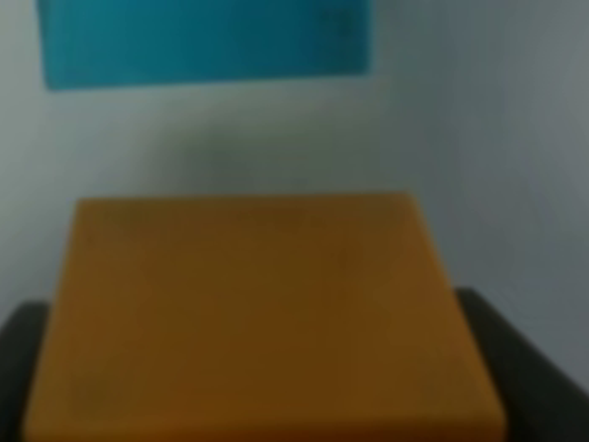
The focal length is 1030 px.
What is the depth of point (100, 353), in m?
0.10
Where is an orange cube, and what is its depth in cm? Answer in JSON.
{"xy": [260, 351], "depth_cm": 9.9}
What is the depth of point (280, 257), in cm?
11.3
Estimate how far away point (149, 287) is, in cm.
10.8
